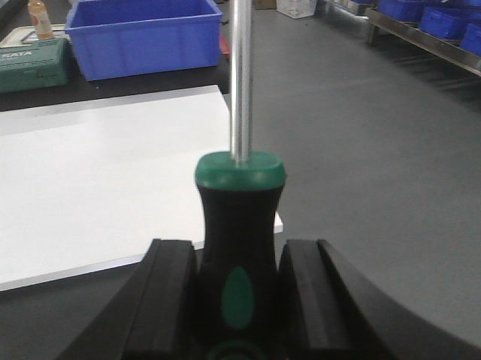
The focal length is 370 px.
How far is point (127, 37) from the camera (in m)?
1.148
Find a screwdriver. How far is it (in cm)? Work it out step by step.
Position in the image: (239, 181)
Opposite edges: (195, 180), (285, 180)
Span in pixels = 285 - 195 = 90 px
Real span ~ 2.5 cm
Distance = focal length * real span / span in pixels = 370 * 2.5 / 90 = 10.3 cm
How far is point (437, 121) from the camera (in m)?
2.432
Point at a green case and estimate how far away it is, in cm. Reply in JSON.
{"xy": [40, 64], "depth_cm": 114.7}
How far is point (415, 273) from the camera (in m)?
1.505
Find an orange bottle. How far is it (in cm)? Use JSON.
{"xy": [37, 10], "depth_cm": 146.5}
